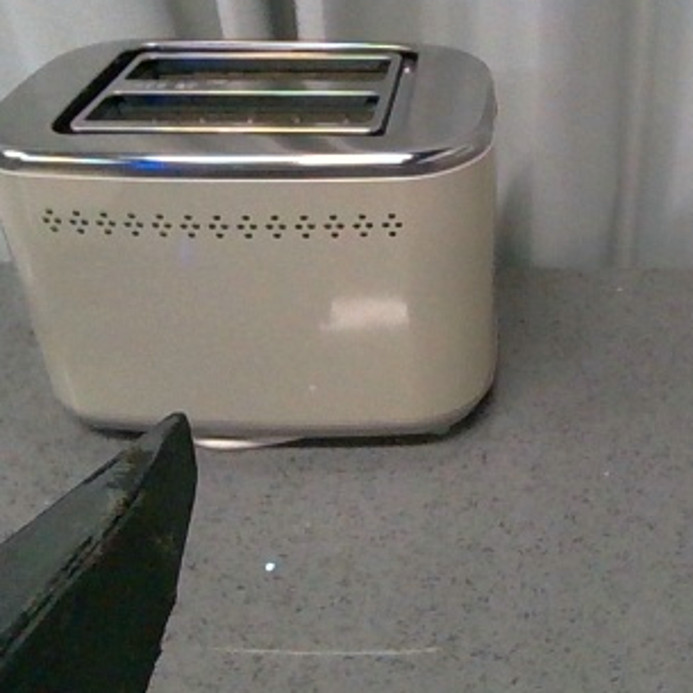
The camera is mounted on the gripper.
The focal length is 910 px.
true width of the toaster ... 23.5 cm.
